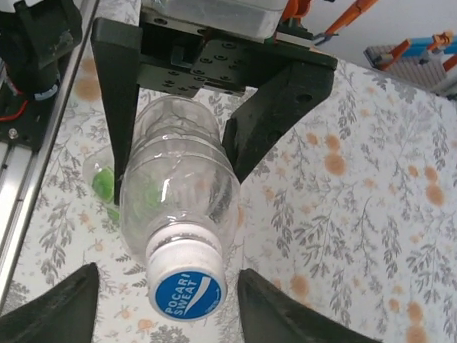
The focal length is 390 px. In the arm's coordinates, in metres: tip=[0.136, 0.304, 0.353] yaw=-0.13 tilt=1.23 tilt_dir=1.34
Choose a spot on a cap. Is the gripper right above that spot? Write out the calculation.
Cap: at (185, 288)
Spot straight below the gripper: (167, 276)
Offset right in the image ≈ 0.005 m
Offset up in the image ≈ -0.004 m
Image right, in the arm's axes = (cos(yaw), sin(yaw)) = (cos(-0.13), sin(-0.13)) = (0.992, -0.130)
Image up, in the arm's axes = (-sin(yaw), cos(yaw)) = (0.130, 0.992)
Move = offset right · image right + offset up · image up = 0.005 · (0.992, -0.130) + (-0.004) · (0.130, 0.992) = (0.004, -0.005) m
Target = tip + move = (0.136, 0.304) + (0.004, -0.005) = (0.140, 0.299) m
Distance to move = √(0.004² + (-0.005)²) = 0.006 m
Lined up (within 0.02 m)? 0.006 < 0.02, so yes
